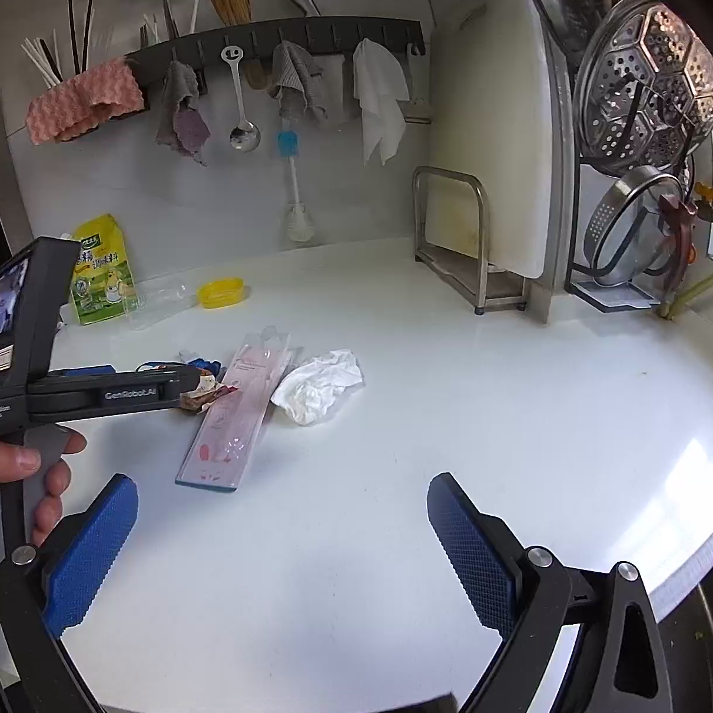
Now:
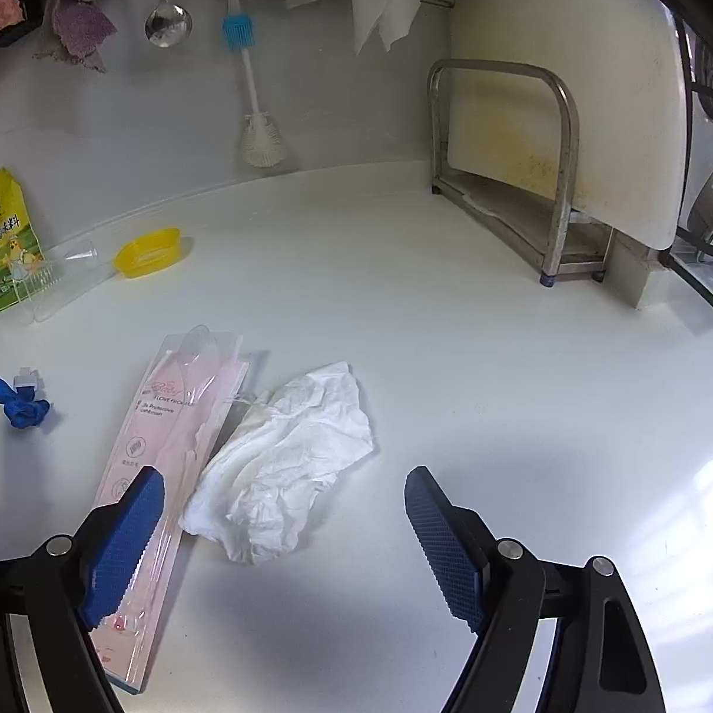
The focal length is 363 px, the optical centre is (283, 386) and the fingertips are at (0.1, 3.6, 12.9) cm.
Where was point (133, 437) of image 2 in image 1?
[233, 378]
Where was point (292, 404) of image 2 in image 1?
[322, 360]
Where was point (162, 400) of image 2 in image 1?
[247, 364]
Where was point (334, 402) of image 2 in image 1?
[343, 361]
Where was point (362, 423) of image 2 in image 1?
[357, 371]
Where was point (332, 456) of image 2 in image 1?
[343, 379]
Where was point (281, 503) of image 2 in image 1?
[319, 393]
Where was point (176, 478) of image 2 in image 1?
[259, 392]
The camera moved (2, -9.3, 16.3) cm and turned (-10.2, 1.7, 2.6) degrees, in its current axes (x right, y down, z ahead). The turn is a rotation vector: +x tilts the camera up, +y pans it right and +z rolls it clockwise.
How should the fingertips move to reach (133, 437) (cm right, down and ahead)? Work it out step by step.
In image 1: (233, 378)
Lens distortion: small
Without the rotation = (233, 378) rotated by (10.2, -1.7, -2.6) degrees = (219, 315)
Disparity in y = 315 − 437 = -122 px
Pixels from centre = 315 − 386 = -71 px
Depth = (focal length × move down − pixels from centre × move ahead) / disparity = (363 × (-9.3) − (-71) × 16.3) / (-122) = (-3375.9 − (-1157.3)) / (-122) = -2218.6 / (-122) = 18.2 cm
Right of the camera ≈ -8.1 cm
Down from the camera ≈ 2.7 cm
From the fingertips = (right, down, depth) − fingertips = (-8.1, 2.7, 18.2) − (0.1, 3.6, 12.9) = (-8.2, -0.9, 5.3) cm
Between the fingers? no
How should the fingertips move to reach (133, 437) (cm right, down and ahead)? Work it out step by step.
In image 1: (233, 378)
Lens distortion: small
Without the rotation = (233, 378) rotated by (10.2, -1.7, -2.6) degrees = (219, 315)
Disparity in y = 315 − 437 = -122 px
Pixels from centre = 315 − 386 = -71 px
Depth = (focal length × move down − pixels from centre × move ahead) / disparity = (363 × (-9.3) − (-71) × 16.3) / (-122) = (-3375.9 − (-1157.3)) / (-122) = -2218.6 / (-122) = 18.2 cm
Right of the camera ≈ -8.0 cm
Down from the camera ≈ 2.7 cm
From the fingertips = (right, down, depth) − fingertips = (-8.0, 2.7, 18.2) − (0.1, 3.6, 12.9) = (-8.1, -0.9, 5.3) cm
Between the fingers? no
